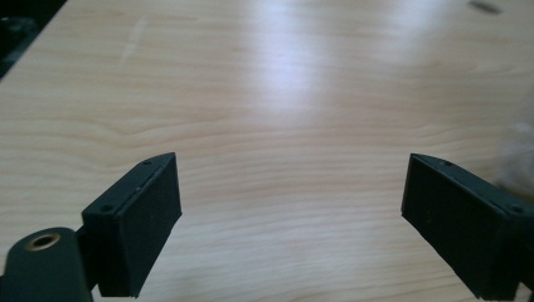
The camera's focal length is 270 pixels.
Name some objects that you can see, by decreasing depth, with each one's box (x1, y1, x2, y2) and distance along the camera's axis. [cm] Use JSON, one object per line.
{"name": "small dark object", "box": [402, 155, 534, 299], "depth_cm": 7.4}
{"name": "small dark object", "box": [0, 154, 181, 302], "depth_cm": 7.2}

